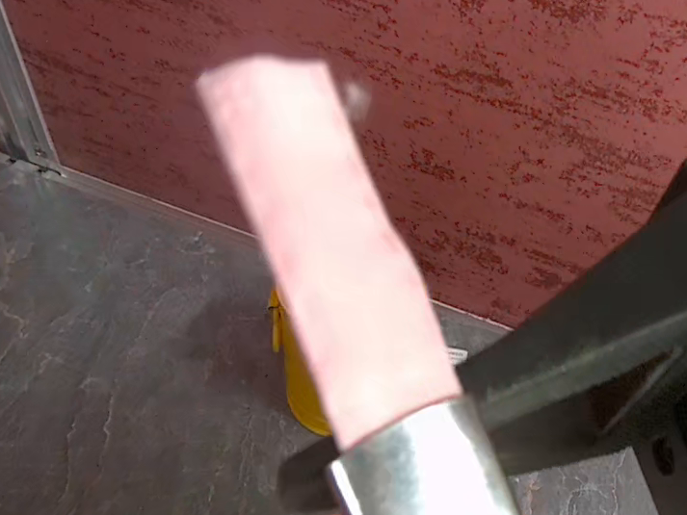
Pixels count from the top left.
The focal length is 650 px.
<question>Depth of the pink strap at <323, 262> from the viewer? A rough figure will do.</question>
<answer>about 8 cm</answer>
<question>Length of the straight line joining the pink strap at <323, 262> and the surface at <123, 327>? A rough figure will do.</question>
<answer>about 55 cm</answer>
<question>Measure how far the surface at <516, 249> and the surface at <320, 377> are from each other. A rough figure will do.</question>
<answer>about 56 cm</answer>
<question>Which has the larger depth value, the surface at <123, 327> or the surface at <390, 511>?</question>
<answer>the surface at <123, 327></answer>
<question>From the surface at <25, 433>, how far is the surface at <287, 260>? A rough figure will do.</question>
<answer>about 51 cm</answer>
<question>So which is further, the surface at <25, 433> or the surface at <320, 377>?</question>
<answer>the surface at <25, 433></answer>
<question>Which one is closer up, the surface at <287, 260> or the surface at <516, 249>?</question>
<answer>the surface at <287, 260></answer>
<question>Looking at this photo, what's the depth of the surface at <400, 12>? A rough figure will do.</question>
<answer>about 53 cm</answer>
